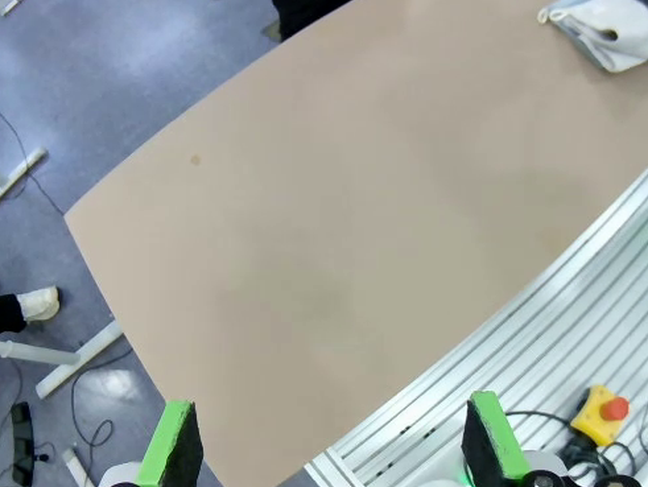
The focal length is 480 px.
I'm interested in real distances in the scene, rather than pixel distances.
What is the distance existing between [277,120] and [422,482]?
644mm

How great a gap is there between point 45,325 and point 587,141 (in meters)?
1.929

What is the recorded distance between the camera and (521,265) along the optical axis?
0.657m

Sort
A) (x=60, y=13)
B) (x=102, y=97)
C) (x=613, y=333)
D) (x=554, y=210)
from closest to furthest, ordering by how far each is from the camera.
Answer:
(x=554, y=210), (x=613, y=333), (x=102, y=97), (x=60, y=13)

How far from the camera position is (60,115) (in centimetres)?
203.3

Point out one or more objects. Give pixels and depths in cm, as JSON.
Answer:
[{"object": "red stop button", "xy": [605, 412], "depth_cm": 62.2}, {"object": "towels", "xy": [605, 25], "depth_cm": 69.7}]

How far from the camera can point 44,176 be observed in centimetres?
193.5

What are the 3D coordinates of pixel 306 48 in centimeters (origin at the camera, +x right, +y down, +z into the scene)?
(-3.2, -35.7, 83.0)

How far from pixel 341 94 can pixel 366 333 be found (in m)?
0.399

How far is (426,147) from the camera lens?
73.4 cm

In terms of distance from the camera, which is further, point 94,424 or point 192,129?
point 94,424

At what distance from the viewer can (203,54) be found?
1.993m

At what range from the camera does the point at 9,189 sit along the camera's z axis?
1.953m

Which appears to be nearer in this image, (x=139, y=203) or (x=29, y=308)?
(x=139, y=203)

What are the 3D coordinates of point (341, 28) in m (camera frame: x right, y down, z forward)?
(0.030, -0.401, 0.834)

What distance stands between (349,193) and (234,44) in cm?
155.8

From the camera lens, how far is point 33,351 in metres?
1.359

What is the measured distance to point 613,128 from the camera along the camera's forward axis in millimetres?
702
